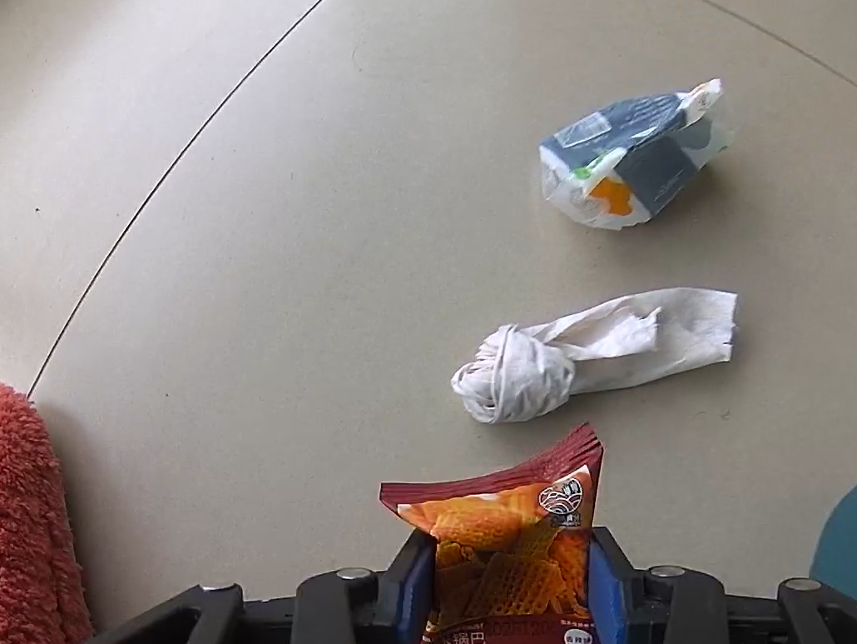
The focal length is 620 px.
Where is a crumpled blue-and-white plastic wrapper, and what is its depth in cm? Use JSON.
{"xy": [631, 152], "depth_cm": 30.6}
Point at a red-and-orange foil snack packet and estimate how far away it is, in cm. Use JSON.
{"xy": [508, 574], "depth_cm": 13.1}
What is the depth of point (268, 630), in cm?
8.7
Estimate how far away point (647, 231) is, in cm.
34.8
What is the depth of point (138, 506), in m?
0.283
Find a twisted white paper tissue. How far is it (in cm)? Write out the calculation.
Location: (581, 358)
Opposite edges: (586, 309), (606, 391)
Apparent size = sqrt((606 - 586)^2 + (391 - 309)^2) = 84 px
True size ≈ 4.3 cm
Depth = focal length * true size / apparent size = 620 * 4.3 / 84 = 31.7 cm
